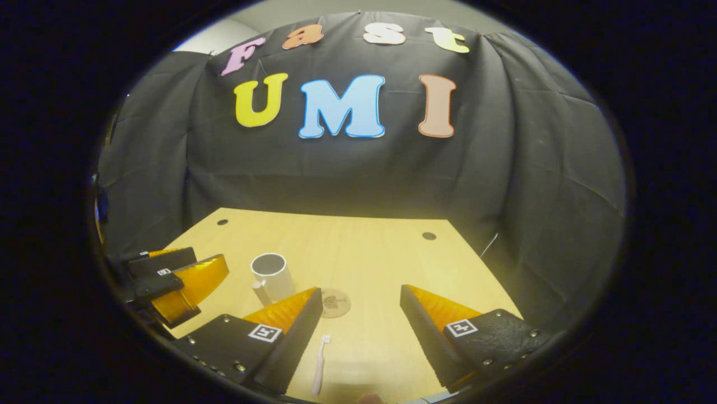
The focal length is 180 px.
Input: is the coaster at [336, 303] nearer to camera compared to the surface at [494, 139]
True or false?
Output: true
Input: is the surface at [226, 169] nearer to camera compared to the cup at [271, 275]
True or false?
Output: false
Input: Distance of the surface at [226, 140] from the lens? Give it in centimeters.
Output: 66.5 cm
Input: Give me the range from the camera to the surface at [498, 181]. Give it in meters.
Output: 0.599 m
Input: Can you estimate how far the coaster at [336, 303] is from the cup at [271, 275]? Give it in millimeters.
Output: 134 mm
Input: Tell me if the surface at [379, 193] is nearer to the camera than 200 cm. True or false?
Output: true
